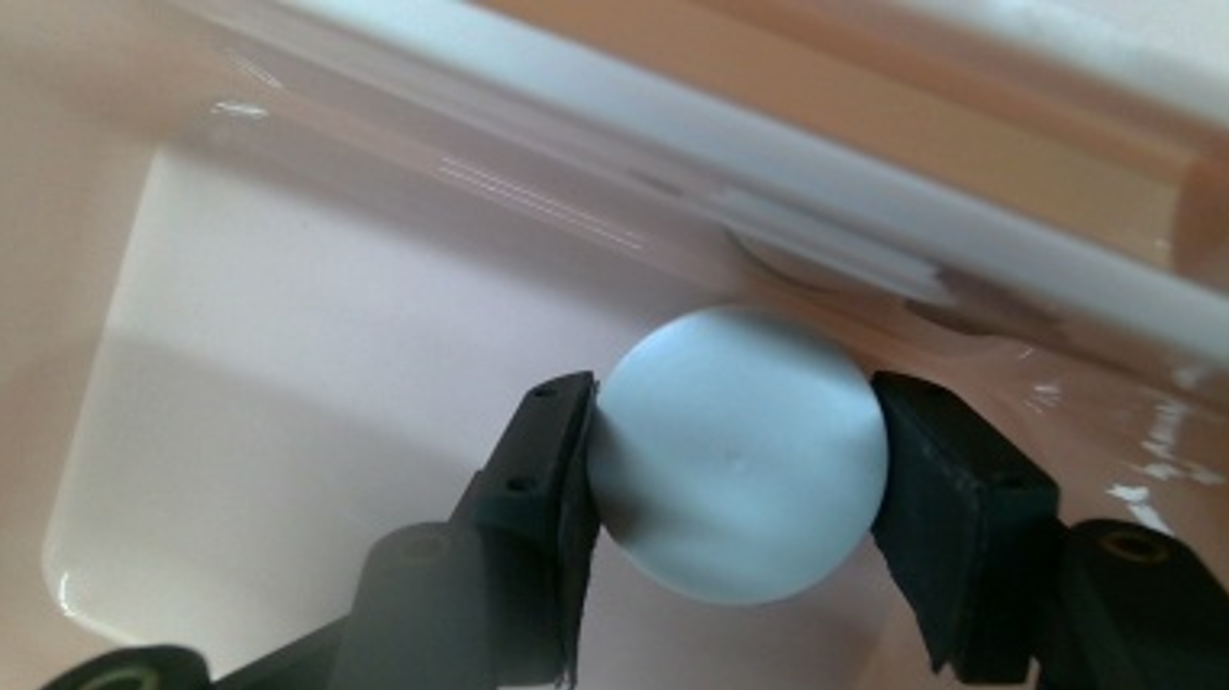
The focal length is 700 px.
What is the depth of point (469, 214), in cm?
16.2
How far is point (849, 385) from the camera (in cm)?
8.8
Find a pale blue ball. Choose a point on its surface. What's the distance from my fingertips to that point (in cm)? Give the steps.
Where the fingertips would meet: at (725, 427), depth ≈ 11.2 cm
Pale blue ball: at (737, 453), depth ≈ 8.7 cm
Forward = object depth - fingertip depth = 8.7 - 11.2 = -2.5 cm
Right of the fingertips ≈ 0.0 cm
Down from the fingertips ≈ 0.2 cm
Distance = √(forward² + right² + down²) = √((-2.5)² + 0.0² + 0.2²) = 2.5 cm
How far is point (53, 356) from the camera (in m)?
0.164
